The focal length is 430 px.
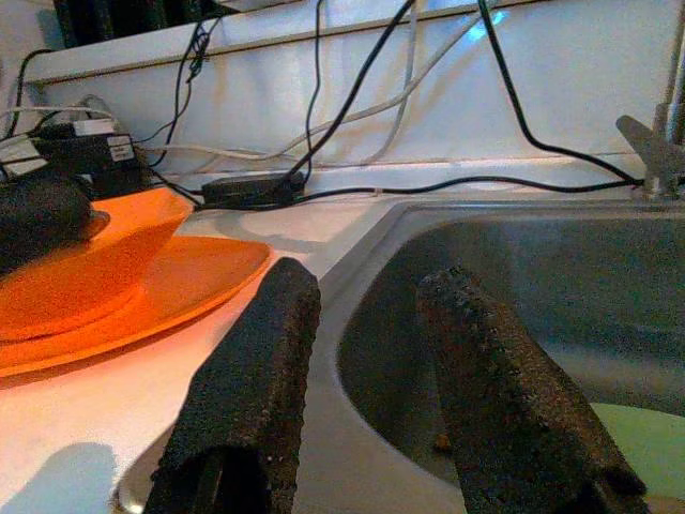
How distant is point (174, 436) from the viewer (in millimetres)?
59

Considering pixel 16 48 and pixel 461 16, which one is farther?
pixel 16 48

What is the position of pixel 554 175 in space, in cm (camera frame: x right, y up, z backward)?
(24.4, 9.0, -48.5)

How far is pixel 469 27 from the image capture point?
42.2cm

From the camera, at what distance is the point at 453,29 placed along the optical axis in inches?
18.52

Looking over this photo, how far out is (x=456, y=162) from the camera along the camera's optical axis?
53.2cm

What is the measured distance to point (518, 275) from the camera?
444 mm

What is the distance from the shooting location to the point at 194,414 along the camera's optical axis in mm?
60

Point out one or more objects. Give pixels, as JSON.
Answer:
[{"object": "orange plate", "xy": [161, 292]}]

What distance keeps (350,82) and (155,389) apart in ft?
1.45

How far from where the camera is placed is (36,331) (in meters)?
0.24

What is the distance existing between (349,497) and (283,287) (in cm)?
8.8

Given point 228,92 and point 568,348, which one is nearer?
point 568,348

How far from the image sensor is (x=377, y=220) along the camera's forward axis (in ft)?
1.52

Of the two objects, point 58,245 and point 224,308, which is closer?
point 58,245

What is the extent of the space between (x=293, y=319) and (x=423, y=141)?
0.50 meters

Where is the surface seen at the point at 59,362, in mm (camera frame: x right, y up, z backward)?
(-142, -55, -214)

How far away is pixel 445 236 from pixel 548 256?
108mm
